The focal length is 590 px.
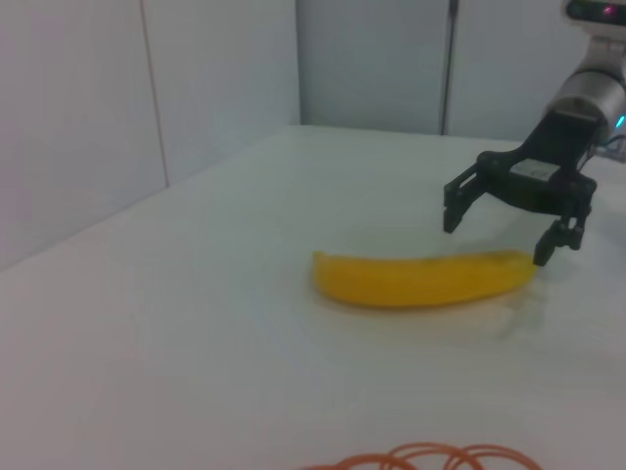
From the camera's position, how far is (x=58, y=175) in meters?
0.60

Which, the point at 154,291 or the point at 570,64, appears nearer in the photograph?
the point at 154,291

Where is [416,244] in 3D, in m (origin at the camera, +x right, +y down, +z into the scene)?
(0.108, 0.006, 0.585)

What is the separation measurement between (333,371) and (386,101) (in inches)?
28.49

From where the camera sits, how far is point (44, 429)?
0.36 meters

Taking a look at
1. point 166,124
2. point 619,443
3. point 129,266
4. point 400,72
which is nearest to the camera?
point 619,443

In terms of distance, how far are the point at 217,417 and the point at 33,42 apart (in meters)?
0.40

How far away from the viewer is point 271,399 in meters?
0.38

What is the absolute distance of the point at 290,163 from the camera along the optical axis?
0.85m

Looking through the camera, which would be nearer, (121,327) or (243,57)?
(121,327)

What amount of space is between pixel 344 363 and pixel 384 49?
72.6 cm

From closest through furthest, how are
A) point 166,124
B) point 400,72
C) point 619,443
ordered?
point 619,443
point 166,124
point 400,72

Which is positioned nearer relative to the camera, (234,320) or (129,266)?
(234,320)

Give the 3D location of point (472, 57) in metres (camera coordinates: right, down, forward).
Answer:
(0.264, -0.286, 0.951)

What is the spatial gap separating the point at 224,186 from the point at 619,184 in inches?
18.96

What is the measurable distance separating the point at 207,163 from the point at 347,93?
0.34m

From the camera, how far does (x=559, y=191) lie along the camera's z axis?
1.509ft

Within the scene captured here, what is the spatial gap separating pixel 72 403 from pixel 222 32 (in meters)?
0.60

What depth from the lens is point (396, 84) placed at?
3.340 feet

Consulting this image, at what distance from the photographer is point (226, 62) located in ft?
2.80

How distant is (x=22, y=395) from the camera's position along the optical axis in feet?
1.28

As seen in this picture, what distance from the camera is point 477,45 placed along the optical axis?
0.94m

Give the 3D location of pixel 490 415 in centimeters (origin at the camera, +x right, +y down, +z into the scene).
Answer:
(11.0, 10.6, 35.8)
